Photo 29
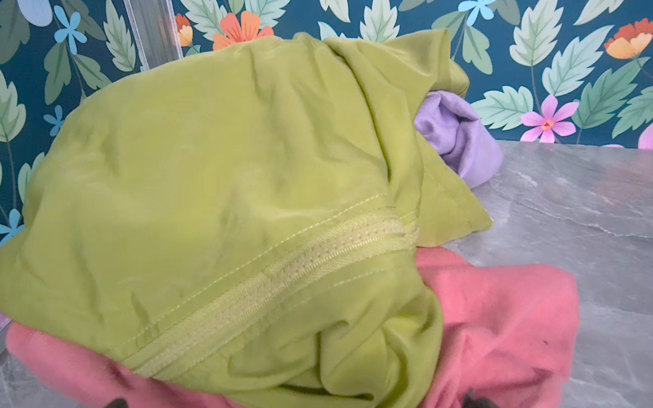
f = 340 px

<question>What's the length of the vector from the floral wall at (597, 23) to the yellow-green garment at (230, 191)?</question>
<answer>42.1 centimeters</answer>
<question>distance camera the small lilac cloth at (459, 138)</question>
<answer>28.3 centimeters</answer>
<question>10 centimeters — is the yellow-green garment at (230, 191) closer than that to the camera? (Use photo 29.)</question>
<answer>no</answer>
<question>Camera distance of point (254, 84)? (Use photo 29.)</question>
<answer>21.4 centimeters</answer>
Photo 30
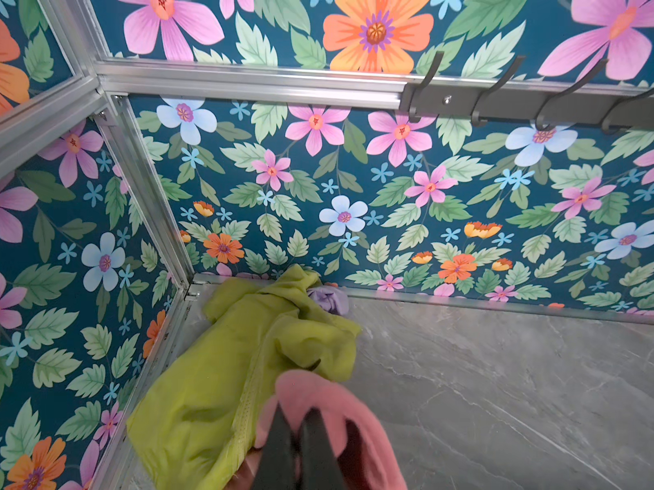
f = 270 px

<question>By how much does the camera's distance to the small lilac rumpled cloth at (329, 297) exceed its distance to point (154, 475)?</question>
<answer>20.8 centimeters</answer>
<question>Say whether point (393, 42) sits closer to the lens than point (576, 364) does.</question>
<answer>yes</answer>
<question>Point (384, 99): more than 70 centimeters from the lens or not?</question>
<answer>no</answer>
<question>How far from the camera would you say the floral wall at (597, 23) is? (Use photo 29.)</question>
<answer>37.8 centimeters</answer>
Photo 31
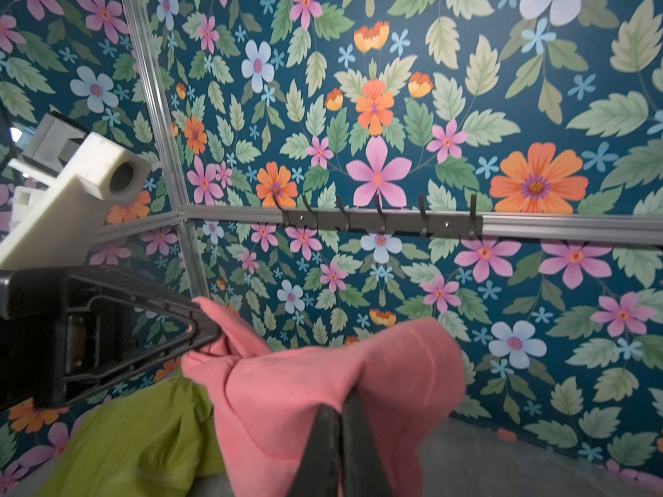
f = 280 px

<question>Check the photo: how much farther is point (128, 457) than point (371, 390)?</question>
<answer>35.3 centimeters</answer>
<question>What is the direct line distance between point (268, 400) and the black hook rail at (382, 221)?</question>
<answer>43.8 centimeters</answer>
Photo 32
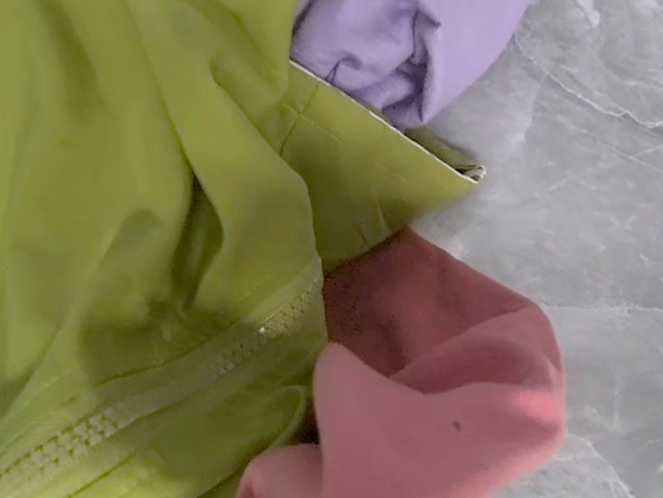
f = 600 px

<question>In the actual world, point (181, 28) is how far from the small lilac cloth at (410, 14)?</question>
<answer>9.4 centimeters</answer>
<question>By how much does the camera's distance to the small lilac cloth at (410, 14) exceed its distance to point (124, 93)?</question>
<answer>3.6 centimeters</answer>
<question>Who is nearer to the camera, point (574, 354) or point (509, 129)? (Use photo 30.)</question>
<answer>point (509, 129)</answer>
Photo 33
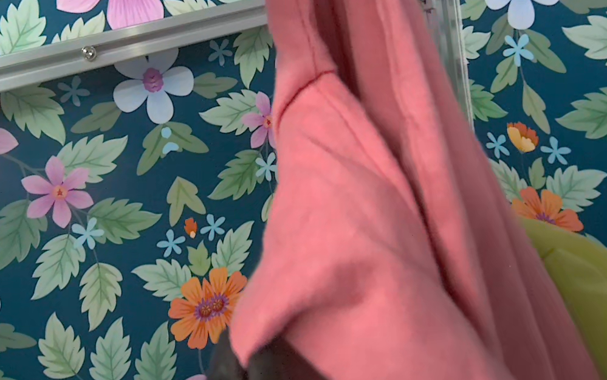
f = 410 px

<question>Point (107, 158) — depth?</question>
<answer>42.0 centimeters</answer>
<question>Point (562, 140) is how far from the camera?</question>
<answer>49.8 centimeters</answer>
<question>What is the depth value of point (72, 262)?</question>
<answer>43.3 centimeters</answer>
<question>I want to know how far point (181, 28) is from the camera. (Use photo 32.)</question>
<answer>20.5 centimeters</answer>
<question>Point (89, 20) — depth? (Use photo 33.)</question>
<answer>37.1 centimeters</answer>
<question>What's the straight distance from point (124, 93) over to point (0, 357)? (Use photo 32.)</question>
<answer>9.0 centimeters</answer>
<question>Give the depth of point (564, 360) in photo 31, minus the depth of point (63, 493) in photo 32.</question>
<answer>28.3 centimeters</answer>
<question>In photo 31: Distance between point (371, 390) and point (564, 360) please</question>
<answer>55.5 centimeters</answer>
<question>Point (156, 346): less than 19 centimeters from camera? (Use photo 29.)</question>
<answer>yes</answer>
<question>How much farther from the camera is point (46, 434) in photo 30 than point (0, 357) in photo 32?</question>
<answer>11.1 centimeters</answer>
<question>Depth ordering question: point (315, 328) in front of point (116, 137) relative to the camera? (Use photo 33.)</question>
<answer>yes</answer>
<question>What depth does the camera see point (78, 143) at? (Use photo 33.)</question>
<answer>40.2 centimeters</answer>
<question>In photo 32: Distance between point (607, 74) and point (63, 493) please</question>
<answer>28.7 centimeters</answer>
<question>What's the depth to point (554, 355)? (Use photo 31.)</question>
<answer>47.4 centimeters</answer>
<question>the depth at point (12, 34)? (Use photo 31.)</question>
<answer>53.0 centimeters</answer>
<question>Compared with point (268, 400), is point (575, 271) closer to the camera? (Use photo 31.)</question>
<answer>no</answer>
